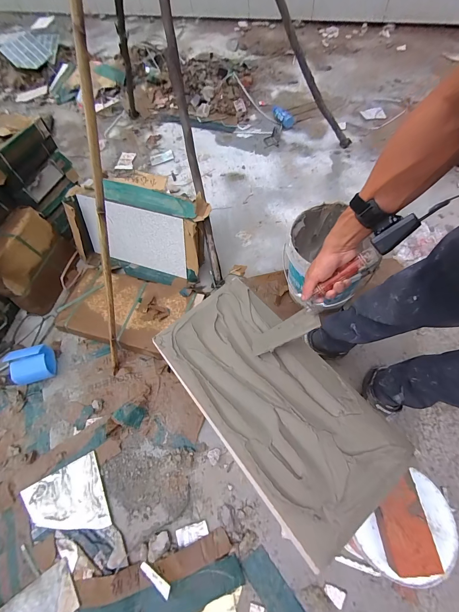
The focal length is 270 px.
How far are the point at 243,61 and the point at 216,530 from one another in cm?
292.7

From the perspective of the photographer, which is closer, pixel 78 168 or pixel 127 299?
pixel 127 299

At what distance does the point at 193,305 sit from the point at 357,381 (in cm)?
75.9

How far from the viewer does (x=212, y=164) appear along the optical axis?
1.736 metres

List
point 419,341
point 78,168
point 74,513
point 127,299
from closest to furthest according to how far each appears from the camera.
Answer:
1. point 74,513
2. point 419,341
3. point 127,299
4. point 78,168

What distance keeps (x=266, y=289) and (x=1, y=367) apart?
1.225 m

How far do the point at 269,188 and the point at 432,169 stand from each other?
136.6 centimetres

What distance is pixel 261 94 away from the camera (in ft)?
6.589

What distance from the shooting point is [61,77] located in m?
2.016

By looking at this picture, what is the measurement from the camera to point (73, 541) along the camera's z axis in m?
0.904

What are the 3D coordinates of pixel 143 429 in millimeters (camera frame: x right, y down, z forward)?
(-333, 481, 1040)

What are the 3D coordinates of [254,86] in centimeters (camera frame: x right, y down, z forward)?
(19.0, -164.9, 201.6)

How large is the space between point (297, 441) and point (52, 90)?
2866 millimetres

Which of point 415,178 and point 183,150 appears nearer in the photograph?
point 415,178

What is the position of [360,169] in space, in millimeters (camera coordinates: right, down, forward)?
(777, -807, 1582)

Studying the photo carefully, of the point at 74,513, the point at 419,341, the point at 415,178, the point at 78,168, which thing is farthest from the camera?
the point at 78,168

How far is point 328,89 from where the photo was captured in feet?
6.438

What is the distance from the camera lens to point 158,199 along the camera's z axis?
116.3 centimetres

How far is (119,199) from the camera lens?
1.206 meters

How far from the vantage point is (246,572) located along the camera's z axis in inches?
33.34

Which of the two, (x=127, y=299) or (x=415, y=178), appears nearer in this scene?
(x=415, y=178)

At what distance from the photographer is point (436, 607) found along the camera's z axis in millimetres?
807

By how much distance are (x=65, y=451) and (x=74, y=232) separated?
0.963 m
